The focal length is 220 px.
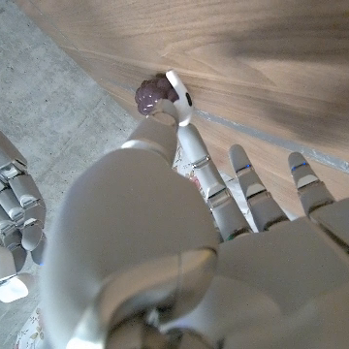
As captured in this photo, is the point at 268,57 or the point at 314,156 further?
the point at 314,156

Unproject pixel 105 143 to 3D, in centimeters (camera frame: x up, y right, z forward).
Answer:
(11.5, -27.4, 95.9)

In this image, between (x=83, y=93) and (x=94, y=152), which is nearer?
(x=83, y=93)

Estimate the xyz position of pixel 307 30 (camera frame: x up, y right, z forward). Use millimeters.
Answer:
(71, 71, 106)

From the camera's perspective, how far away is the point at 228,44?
0.162 m

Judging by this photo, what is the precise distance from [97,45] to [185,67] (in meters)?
0.264

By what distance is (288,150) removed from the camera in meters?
0.226

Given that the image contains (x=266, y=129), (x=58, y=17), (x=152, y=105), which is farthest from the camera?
(x=58, y=17)

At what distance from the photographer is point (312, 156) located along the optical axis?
19.8 cm

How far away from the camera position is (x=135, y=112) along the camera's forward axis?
801 millimetres

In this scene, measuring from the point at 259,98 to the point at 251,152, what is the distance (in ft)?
0.443

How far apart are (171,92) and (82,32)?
24.3cm

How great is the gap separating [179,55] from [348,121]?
0.174m

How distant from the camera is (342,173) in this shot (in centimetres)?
18.4

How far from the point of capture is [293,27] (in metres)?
0.111

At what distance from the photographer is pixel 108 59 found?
1.513 feet

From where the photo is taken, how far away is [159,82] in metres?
0.300
